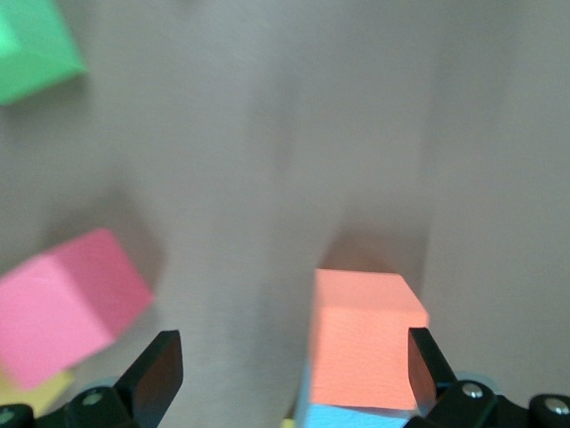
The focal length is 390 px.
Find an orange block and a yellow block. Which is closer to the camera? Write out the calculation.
Orange block: pixel (364, 312), depth ~ 20.9 cm
Yellow block: pixel (41, 397), depth ~ 24.3 cm
Comparison: 20.9 < 24.3
Answer: orange block
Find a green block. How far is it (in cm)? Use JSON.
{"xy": [38, 52], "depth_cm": 20.3}
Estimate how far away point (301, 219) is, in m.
0.262
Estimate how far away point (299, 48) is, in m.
0.246
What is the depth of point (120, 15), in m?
0.239
